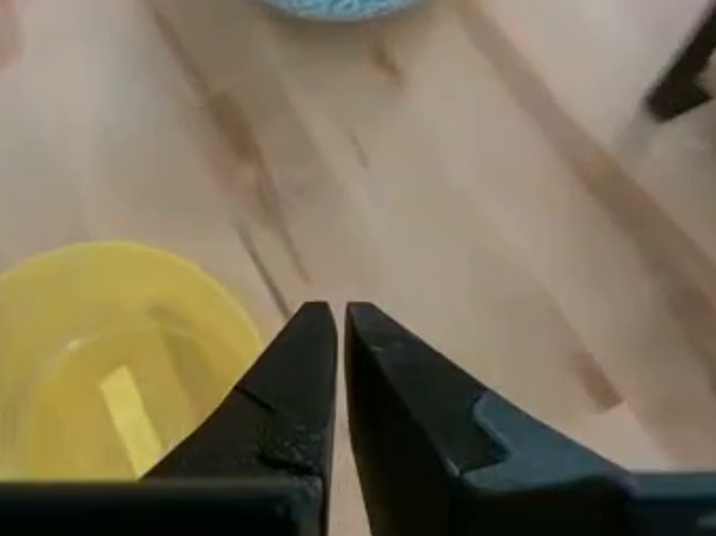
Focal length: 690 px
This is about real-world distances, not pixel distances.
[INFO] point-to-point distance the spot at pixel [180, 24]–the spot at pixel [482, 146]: 13.8 centimetres
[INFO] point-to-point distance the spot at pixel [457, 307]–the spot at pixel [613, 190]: 7.2 centimetres
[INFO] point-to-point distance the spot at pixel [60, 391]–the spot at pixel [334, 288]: 10.8 centimetres
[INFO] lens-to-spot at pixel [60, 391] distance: 24.6 centimetres
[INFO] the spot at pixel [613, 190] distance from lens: 26.1 centimetres
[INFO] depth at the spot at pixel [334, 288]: 25.5 centimetres
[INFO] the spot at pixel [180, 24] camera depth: 28.7 centimetres
